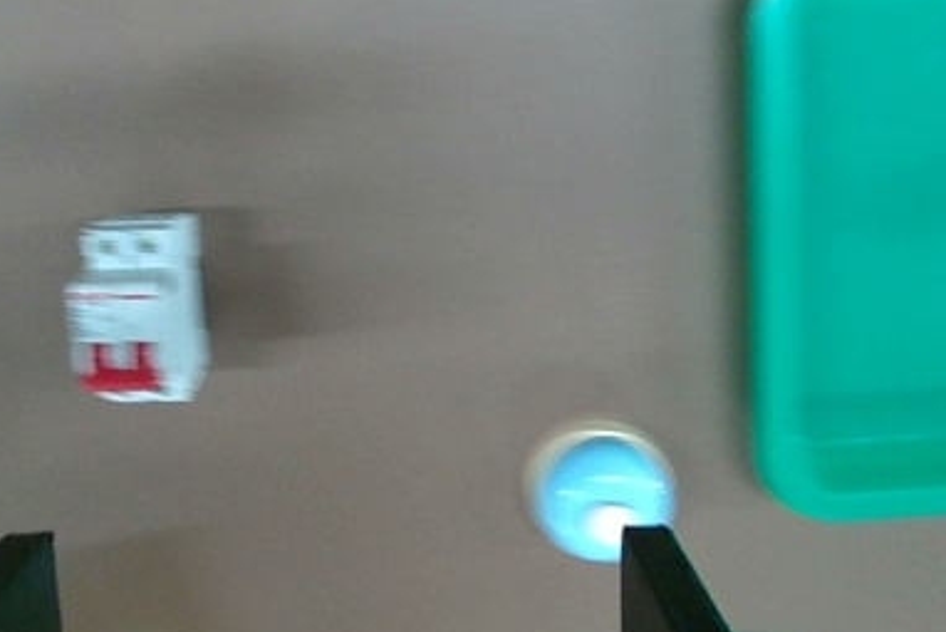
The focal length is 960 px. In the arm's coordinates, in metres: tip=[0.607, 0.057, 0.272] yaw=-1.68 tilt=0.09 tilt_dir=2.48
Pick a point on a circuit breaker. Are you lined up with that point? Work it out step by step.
Circuit breaker: at (137, 308)
Spot straight below the gripper: (401, 209)
Offset right in the picture ≈ -0.105 m
Offset up in the picture ≈ -0.028 m
Picture right, in the arm's axes = (cos(yaw), sin(yaw)) = (cos(-1.68), sin(-1.68)) = (-0.109, -0.994)
Picture up, in the arm's axes = (-sin(yaw), cos(yaw)) = (0.994, -0.109)
Move = offset right × picture right + offset up × picture up = -0.105 × (-0.109, -0.994) + (-0.028) × (0.994, -0.109) = (-0.016, 0.107) m
Goal = tip + move = (0.607, 0.057) + (-0.016, 0.107) = (0.591, 0.164) m
Distance to move = √((-0.016)² + 0.107²) = 0.108 m
Lined up (within 0.02 m)? 0.108 ≥ 0.02, so no
